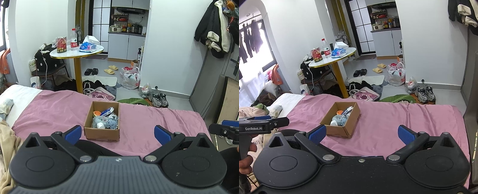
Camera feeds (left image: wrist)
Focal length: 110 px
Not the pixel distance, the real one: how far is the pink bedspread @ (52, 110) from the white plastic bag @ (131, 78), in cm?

117.2

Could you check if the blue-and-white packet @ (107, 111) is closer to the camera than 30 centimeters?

no

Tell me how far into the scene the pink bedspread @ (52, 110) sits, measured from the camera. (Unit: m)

0.624

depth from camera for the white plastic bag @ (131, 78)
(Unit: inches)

61.1

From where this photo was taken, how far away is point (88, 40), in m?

0.849

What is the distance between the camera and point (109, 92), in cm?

159.0

